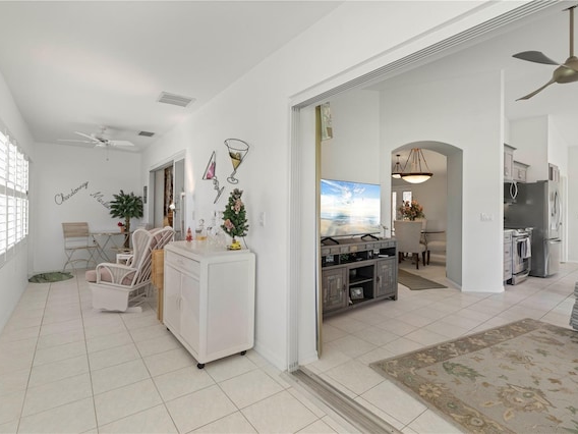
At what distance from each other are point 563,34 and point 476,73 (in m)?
1.42

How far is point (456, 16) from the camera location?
1.47 metres

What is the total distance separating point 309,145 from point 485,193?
11.4 ft

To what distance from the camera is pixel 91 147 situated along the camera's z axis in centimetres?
692

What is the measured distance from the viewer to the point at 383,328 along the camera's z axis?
11.1 ft

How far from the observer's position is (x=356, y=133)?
15.7 feet

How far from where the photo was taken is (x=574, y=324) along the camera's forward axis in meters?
3.21

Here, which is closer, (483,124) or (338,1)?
(338,1)

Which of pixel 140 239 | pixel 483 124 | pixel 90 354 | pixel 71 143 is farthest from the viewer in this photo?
pixel 71 143

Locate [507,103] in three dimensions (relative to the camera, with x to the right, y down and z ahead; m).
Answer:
(3.96, -2.06, 5.61)

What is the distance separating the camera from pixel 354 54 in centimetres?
201

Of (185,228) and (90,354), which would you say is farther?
(185,228)

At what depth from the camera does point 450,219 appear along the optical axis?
5.24 meters

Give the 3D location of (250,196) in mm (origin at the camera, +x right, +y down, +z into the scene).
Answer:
(-367, -203, 3079)

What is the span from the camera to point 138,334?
332cm

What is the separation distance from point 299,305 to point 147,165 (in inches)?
225

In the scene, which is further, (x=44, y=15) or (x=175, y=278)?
(x=175, y=278)

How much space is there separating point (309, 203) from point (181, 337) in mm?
1699

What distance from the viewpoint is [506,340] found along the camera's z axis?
304 centimetres

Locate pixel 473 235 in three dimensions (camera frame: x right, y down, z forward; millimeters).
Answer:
(2858, 291, 4799)

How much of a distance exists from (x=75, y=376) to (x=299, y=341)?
1.76 m

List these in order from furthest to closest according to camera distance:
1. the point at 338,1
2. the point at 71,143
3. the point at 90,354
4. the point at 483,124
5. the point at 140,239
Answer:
the point at 71,143, the point at 483,124, the point at 140,239, the point at 90,354, the point at 338,1

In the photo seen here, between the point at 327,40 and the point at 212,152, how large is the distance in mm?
2143
